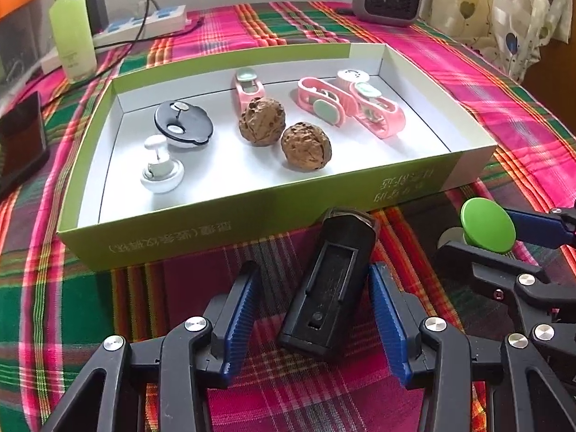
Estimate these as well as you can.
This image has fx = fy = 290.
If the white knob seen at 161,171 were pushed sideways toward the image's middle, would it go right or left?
right
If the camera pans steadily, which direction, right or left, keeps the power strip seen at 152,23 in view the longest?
left
